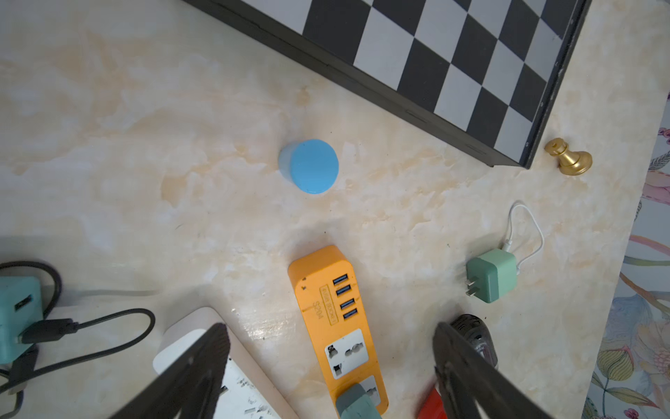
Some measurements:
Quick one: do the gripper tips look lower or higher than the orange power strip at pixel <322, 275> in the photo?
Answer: Lower.
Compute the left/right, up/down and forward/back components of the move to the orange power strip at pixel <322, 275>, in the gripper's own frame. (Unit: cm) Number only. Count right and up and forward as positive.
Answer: (-0.7, -3.8, +7.5)
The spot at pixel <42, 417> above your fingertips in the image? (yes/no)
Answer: No.
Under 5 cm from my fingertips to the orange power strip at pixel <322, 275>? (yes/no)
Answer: No.
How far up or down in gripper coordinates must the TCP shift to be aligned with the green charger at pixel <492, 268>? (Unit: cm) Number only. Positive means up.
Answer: -8.2
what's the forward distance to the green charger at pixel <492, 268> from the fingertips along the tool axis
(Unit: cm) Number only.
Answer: 13.2
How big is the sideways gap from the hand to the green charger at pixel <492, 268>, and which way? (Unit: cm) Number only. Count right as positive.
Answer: +17.1
